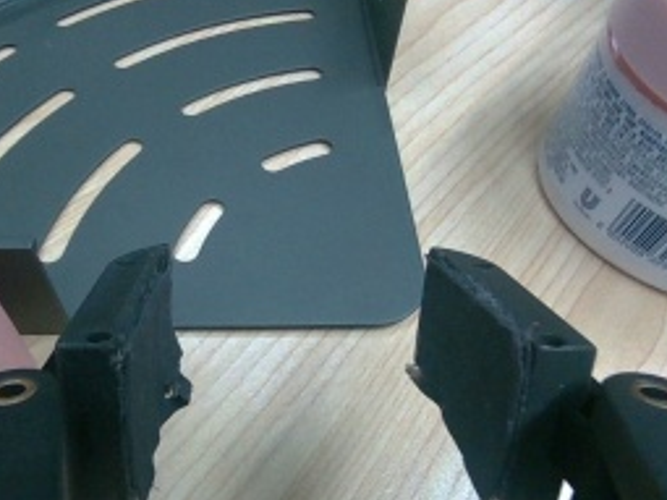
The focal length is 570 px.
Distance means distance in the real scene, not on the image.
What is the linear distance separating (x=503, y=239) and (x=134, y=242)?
0.11 metres

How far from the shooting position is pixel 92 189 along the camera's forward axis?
6.99 inches

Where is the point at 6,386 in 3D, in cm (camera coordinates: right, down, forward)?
(-4.0, 1.7, 6.4)

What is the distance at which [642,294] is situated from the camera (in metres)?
0.18

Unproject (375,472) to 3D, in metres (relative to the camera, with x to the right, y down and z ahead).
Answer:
(0.010, 0.054, 0.138)

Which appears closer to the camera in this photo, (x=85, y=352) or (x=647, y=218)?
(x=85, y=352)

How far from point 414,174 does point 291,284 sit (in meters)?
0.06

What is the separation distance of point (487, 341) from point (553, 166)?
0.398ft

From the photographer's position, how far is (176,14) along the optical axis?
0.785ft

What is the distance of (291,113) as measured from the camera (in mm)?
208

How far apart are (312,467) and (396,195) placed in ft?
0.30

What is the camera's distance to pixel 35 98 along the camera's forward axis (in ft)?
0.66

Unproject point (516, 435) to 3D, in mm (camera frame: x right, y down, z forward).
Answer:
(24, 25, 79)

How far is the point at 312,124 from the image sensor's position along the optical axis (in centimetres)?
20.5

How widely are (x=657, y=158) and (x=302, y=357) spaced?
0.10m

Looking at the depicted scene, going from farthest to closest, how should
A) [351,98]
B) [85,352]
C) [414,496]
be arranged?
[351,98] → [414,496] → [85,352]

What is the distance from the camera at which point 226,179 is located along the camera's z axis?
186mm

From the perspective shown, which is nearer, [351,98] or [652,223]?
[652,223]

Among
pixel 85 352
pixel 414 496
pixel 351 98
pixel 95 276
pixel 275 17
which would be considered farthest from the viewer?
pixel 275 17

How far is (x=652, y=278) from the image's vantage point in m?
0.18

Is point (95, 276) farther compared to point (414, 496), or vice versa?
point (95, 276)

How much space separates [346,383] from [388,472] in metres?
0.02

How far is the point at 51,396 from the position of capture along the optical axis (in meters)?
0.06
